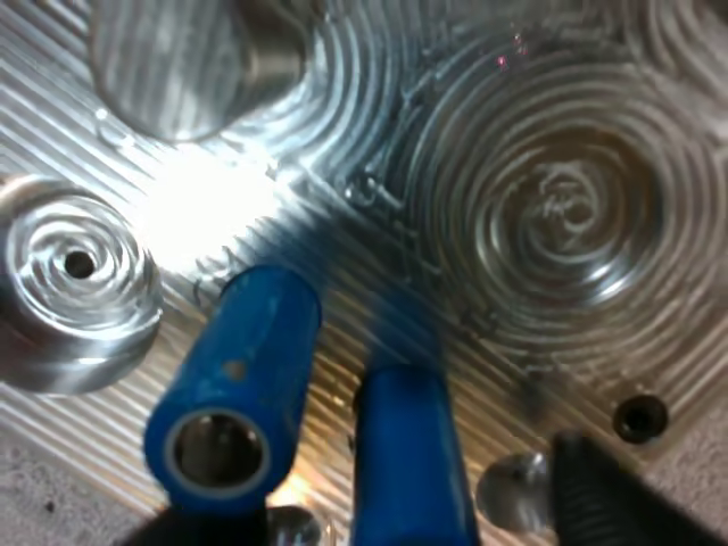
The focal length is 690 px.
(1) What's the distance to pixel (x=60, y=135) from the camera position?
Solution: About 10.9 centimeters
(2) Check whether the distance from the camera to pixel (x=697, y=380) is below 22 centimeters. Yes or no?
Solution: Yes
(3) Check: pixel (x=324, y=502) nearer than 29 centimeters to camera? Yes or no?
Solution: Yes
